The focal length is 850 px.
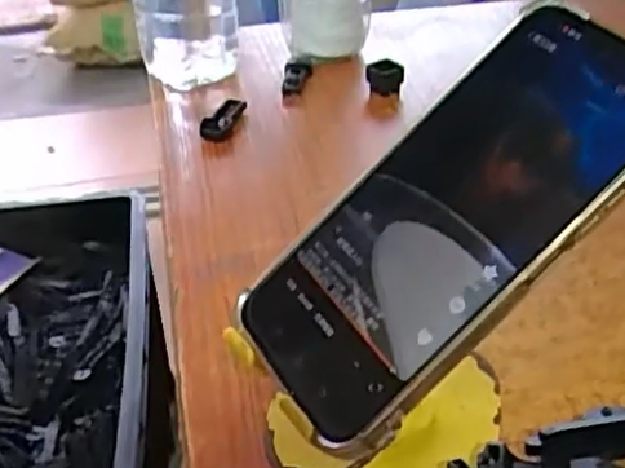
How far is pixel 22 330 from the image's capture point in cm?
91.2

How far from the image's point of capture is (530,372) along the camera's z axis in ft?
1.189

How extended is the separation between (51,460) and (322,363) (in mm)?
547

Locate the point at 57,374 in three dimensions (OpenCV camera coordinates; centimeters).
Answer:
(-25.2, 13.9, 84.6)

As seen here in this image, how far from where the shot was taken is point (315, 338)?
11.80 inches

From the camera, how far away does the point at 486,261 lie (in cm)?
27.3

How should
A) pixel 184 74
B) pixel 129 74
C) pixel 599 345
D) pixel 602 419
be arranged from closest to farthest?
pixel 602 419
pixel 599 345
pixel 184 74
pixel 129 74

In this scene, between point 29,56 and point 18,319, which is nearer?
point 18,319

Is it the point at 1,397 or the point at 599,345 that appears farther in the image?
the point at 1,397

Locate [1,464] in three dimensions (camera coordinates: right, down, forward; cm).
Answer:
(-27.9, 20.7, 76.9)

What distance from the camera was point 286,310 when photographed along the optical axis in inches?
12.21

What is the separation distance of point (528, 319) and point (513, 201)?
12.6cm

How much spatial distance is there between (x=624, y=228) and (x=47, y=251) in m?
0.721

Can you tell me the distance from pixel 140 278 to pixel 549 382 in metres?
0.640

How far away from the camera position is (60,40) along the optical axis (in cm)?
204.2

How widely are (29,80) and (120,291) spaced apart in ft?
4.192

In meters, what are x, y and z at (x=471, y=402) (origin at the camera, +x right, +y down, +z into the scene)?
(0.066, 0.069, 0.345)

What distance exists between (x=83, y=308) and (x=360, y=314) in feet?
2.297

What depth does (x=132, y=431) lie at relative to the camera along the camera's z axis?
0.718 meters

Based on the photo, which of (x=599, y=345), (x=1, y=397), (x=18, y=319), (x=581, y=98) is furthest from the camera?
(x=18, y=319)

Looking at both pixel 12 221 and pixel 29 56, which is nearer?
pixel 12 221

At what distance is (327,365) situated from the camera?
291 mm

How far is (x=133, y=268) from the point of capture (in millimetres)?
935
